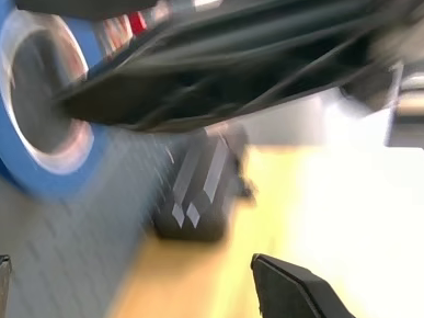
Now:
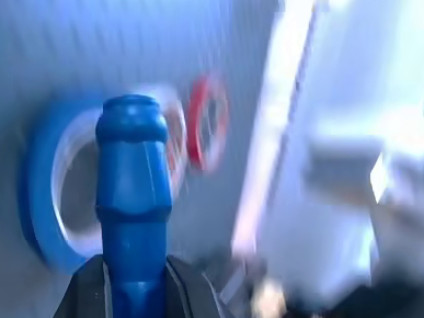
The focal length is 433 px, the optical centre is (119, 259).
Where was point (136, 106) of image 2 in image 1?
out of view
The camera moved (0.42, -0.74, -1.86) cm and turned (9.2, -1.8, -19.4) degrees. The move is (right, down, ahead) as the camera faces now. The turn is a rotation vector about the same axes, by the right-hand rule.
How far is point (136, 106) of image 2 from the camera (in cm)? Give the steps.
Match in image 1: out of view, so can't triangulate
Depth ≈ 11.4 cm
